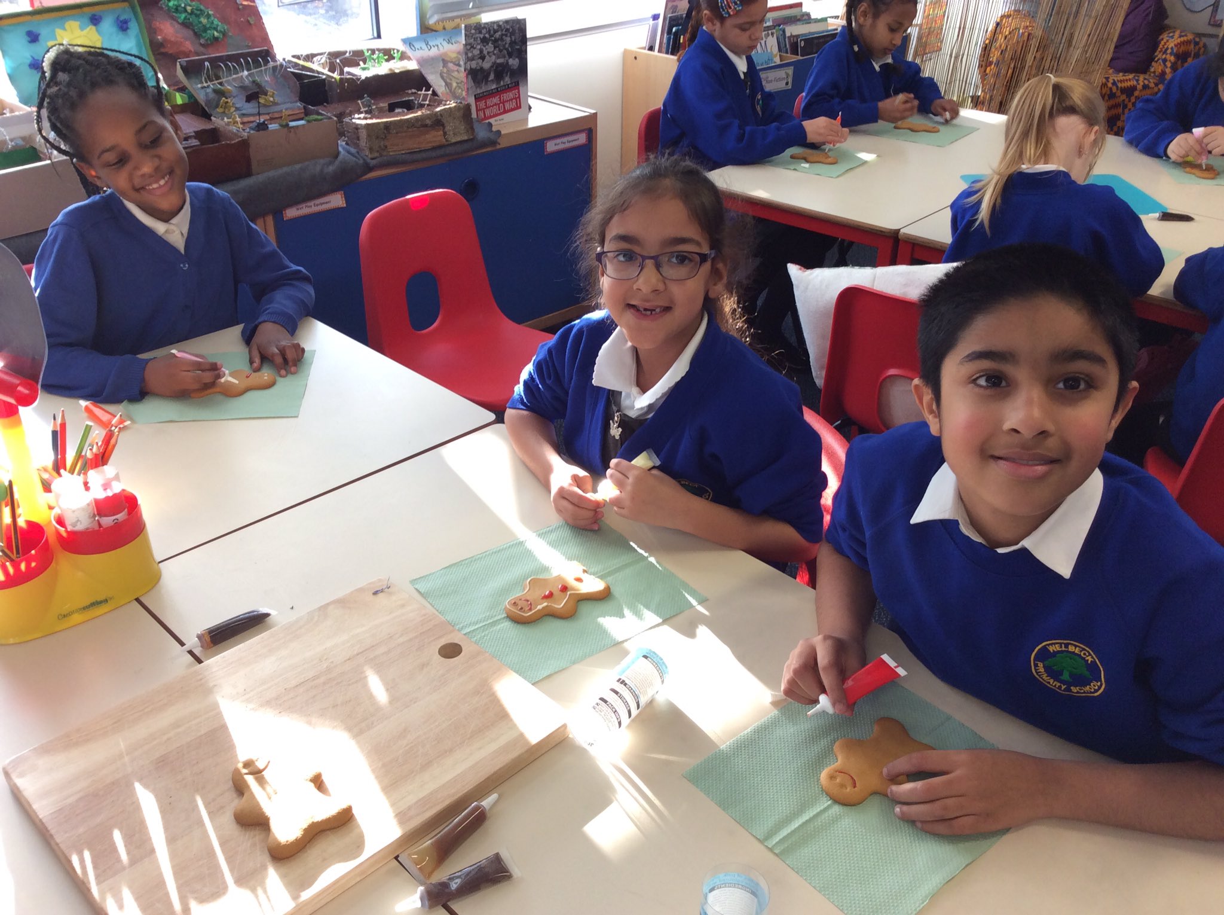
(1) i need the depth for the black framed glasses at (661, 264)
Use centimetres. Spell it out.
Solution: One hundred forty-three centimetres
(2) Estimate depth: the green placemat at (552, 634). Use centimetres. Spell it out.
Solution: One hundred eighteen centimetres
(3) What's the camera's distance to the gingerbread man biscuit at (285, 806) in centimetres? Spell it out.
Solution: Ninety-eight centimetres
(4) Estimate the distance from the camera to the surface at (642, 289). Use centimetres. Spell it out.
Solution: One hundred forty-two centimetres
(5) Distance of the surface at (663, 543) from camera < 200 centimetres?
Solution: Yes
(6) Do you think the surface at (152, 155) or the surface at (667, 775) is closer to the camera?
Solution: The surface at (667, 775)
